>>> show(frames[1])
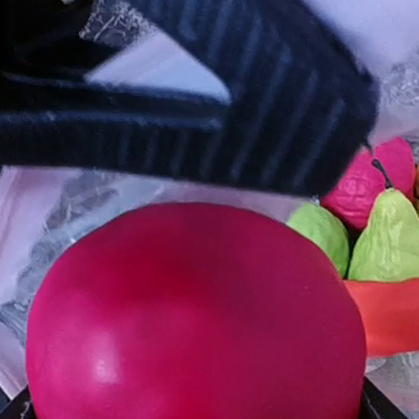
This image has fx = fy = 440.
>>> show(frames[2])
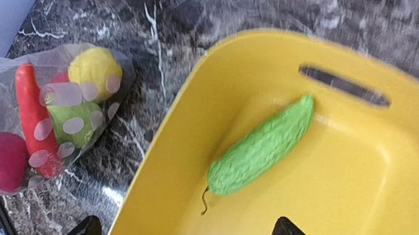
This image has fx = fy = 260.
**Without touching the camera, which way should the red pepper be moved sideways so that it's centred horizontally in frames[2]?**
right

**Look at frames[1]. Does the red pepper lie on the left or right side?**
right

